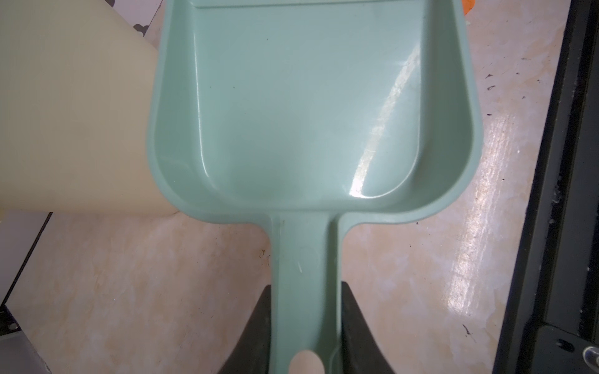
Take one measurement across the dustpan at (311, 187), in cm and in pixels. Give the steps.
Real size ≈ 11.8 cm
Opposite edges: (158, 187), (465, 187)
Apparent size = 465 - 158 = 307 px
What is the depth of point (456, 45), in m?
0.10
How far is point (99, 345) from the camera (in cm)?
30.7
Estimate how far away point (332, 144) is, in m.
0.11
